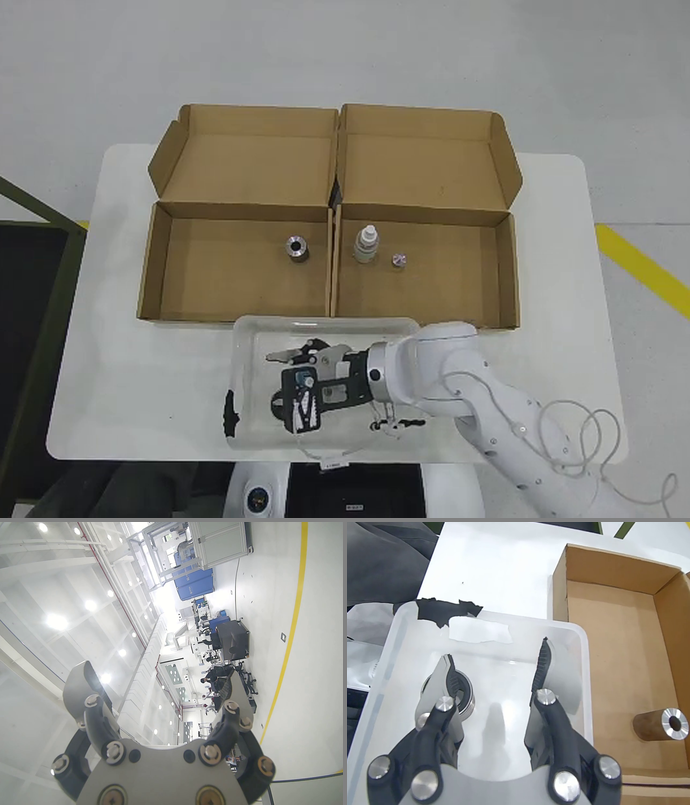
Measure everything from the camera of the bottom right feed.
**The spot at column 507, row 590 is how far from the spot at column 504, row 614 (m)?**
Around 0.157 meters.

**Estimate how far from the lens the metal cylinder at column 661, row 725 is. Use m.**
0.234 meters or so.

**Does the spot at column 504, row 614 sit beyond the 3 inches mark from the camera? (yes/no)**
yes

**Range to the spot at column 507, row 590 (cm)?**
I'd say 33.1 centimeters.

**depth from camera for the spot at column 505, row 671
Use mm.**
Somewhere near 280 millimeters.

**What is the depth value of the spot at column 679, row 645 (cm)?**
It's about 31.3 centimeters away.

